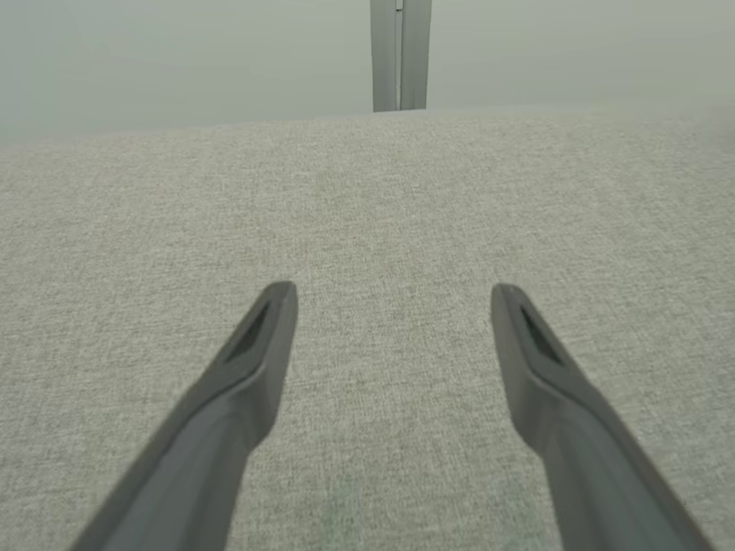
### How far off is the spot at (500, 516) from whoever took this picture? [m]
0.138 m

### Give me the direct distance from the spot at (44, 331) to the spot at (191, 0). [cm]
52.8 cm

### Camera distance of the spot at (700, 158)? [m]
0.287 m

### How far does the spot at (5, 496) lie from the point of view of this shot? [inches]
5.8 in

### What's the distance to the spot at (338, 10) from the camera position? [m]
0.609 m

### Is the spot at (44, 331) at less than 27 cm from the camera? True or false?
True

